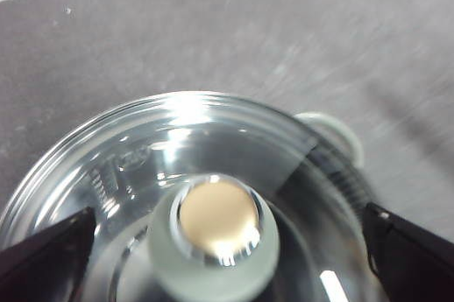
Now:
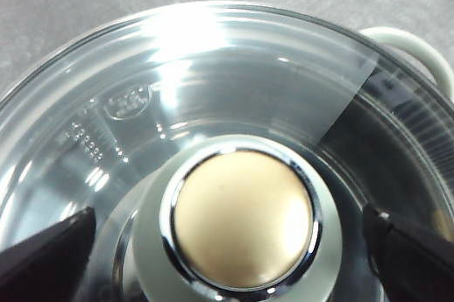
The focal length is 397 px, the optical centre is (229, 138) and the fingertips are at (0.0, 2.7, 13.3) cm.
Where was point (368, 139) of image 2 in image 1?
[313, 195]
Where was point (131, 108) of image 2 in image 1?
[133, 162]
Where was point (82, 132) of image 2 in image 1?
[99, 177]
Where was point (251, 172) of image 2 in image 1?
[225, 193]
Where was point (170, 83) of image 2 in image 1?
[164, 145]
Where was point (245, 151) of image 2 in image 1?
[222, 182]
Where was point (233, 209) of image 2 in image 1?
[214, 213]
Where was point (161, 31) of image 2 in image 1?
[161, 110]
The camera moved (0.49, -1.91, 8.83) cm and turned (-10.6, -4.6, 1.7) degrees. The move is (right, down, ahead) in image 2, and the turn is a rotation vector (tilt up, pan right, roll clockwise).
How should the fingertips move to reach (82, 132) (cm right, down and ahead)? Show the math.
In image 1: (99, 177)
Lens distortion: small
Without the rotation = (99, 177) rotated by (10.6, 4.6, -1.7) degrees = (134, 107)
Disparity in x = 134 - 82 = 52 px
Pixels from centre = 134 - 229 = -95 px
Depth = (focal length * move right - pixels from centre * move ahead) / disparity = (397 * 0.49 - (-95) * 8.83) / 52 = (194.53 - (-838.85)) / 52 = 1033.38 / 52 = 19.9 cm
Right of the camera = (x - centre x) * depth / focal length = (82 - 229) * 19.9 / 397 = -7.4 cm
Down from the camera = (y - centre y) * depth / focal length = (132 - 138) * 19.9 / 397 = -0.3 cm
Offset = (right, down, depth) - fingertips = (-7.4, -0.3, 19.9) - (0.0, 2.7, 13.3) = (-7.4, -3.0, 6.6) cm
Would closing now pinch that exact spot? no
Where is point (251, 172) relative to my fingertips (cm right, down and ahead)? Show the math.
In image 1: (225, 193)
Lens distortion: small
Without the rotation = (225, 193) rotated by (10.6, 4.6, -1.7) degrees = (257, 119)
Disparity in y = 119 - 172 = -53 px
Pixels from centre = 119 - 138 = -19 px
Depth = (focal length * move down - pixels from centre * move ahead) / disparity = (397 * (-1.91) - (-19) * 8.83) / (-53) = (-758.27 - (-167.77)) / (-53) = -590.5 / (-53) = 11.1 cm
Right of the camera = (x - centre x) * depth / focal length = (251 - 229) * 11.1 / 397 = 0.6 cm
Down from the camera = (y - centre y) * depth / focal length = (172 - 138) * 11.1 / 397 = 1.0 cm
Offset = (right, down, depth) - fingertips = (0.6, 1.0, 11.1) - (0.0, 2.7, 13.3) = (0.6, -1.7, -2.2) cm
Would closing now pinch that exact spot? no
